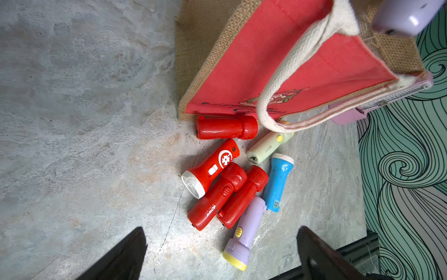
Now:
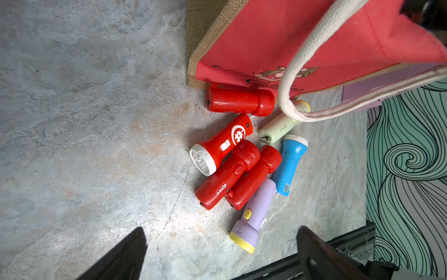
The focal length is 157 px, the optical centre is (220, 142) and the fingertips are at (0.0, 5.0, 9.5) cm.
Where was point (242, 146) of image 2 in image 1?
[229, 169]
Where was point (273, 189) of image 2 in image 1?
[263, 207]
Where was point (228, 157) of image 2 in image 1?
[217, 179]
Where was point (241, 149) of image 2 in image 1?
[229, 171]
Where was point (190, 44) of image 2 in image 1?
[179, 83]
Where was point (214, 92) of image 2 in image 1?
[201, 122]
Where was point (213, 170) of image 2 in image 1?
[202, 194]
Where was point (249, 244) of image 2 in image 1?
[240, 262]
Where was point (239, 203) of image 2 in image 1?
[230, 222]
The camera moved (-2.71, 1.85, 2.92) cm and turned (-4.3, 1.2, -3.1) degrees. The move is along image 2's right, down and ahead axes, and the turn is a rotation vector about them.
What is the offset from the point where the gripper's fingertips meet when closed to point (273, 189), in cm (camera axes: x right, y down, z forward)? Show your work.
In image 1: (263, 207)
Lens distortion: small
Corrected for the turn = (263, 207) rotated by (4.3, -1.2, 3.1) degrees = (255, 195)
Parallax in x = 255 - 273 = -18 px
Pixels from centre = 255 - 220 = 35 px
Depth = (focal length * move right - pixels from centre * move ahead) / parallax = (157 * (-2.71) - 35 * 2.92) / (-18) = (-425.47 - 102.2) / (-18) = -527.67 / (-18) = 29.3 cm
Right of the camera ~ 10.0 cm
Down from the camera ~ 8.2 cm
From the fingertips = (right, down, depth) - fingertips = (10.0, 8.2, 29.3) - (0.0, 5.0, 9.5) = (10.0, 3.2, 19.8) cm
If I closed now, would that point be between the fingertips? no
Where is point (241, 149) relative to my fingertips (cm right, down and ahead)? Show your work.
In image 1: (229, 171)
Lens distortion: small
Corrected for the turn = (229, 171) rotated by (4.3, -1.2, 3.1) degrees = (224, 159)
Parallax in x = 224 - 241 = -17 px
Pixels from centre = 224 - 220 = 4 px
Depth = (focal length * move right - pixels from centre * move ahead) / parallax = (157 * (-2.71) - 4 * 2.92) / (-17) = (-425.47 - 11.68) / (-17) = -437.15 / (-17) = 25.7 cm
Right of the camera ~ 3.4 cm
Down from the camera ~ 1.0 cm
From the fingertips = (right, down, depth) - fingertips = (3.4, 1.0, 25.7) - (0.0, 5.0, 9.5) = (3.4, -4.0, 16.2) cm
If I closed now, would that point be between the fingertips? no
